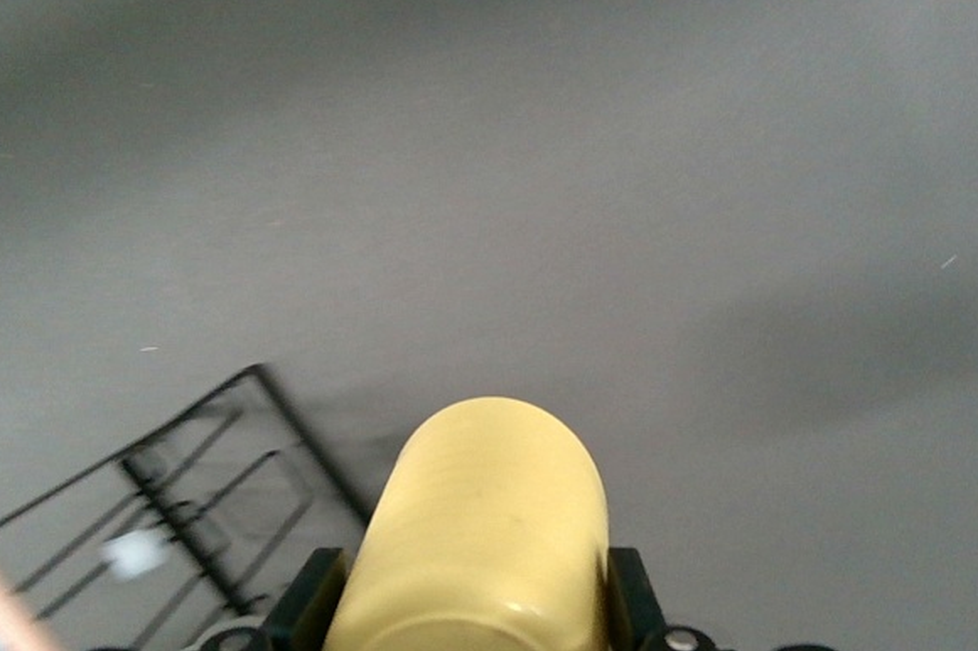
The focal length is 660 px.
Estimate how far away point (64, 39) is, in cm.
39.1
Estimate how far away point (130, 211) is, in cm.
41.4
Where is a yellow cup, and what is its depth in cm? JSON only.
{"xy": [464, 650], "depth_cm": 11.9}
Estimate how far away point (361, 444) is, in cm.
43.4
